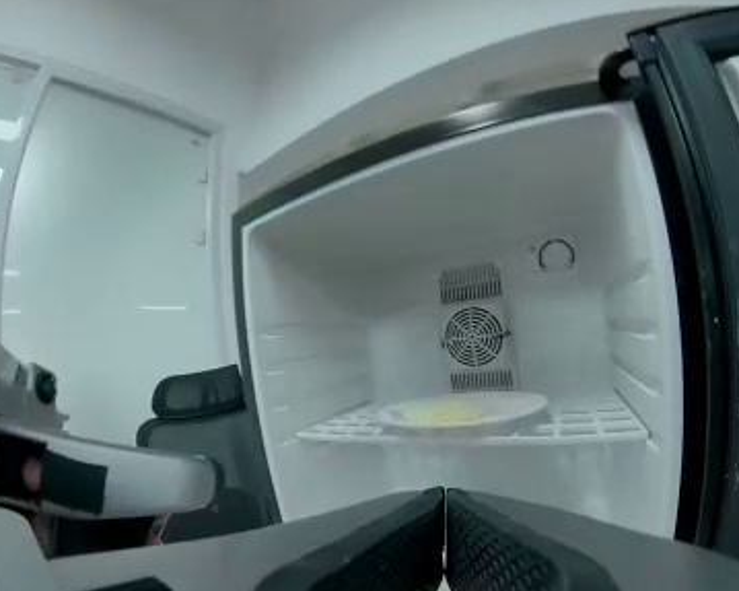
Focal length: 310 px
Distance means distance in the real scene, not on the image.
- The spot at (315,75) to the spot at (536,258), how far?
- Looks like 68.2 inches.
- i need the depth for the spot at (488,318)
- 15.1 inches, roughly.
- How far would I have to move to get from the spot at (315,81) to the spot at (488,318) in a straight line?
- Roughly 67.5 inches in a straight line.
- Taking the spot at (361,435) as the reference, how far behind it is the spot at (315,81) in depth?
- About 49.7 inches further away.
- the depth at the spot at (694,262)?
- About 4.2 inches.
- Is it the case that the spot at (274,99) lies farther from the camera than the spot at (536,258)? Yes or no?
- Yes
